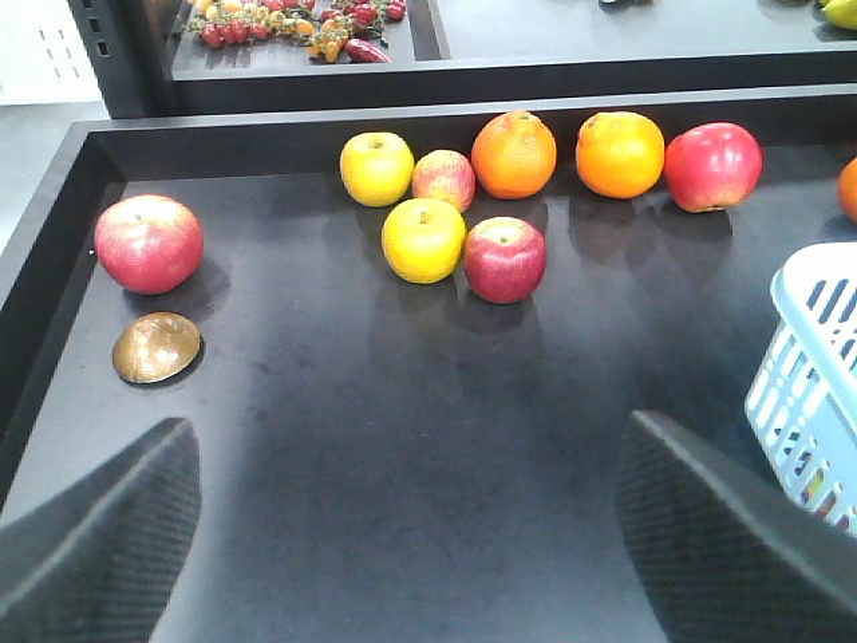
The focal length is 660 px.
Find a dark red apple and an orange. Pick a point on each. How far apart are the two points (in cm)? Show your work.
Dark red apple: at (713, 161), depth ≈ 66.8 cm
Orange: at (513, 154), depth ≈ 69.4 cm
Offset across the image ≈ 19.5 cm
Depth offset = 69.4 - 66.8 = 2.6 cm
Total distance = √(offset across the image² + depth offset²) = √(19.5² + 2.6²) = 19.7 cm
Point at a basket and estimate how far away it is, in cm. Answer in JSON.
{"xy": [801, 398], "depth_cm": 43.8}
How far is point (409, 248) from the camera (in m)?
0.612
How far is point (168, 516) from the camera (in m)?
0.105
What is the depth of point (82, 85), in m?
0.927
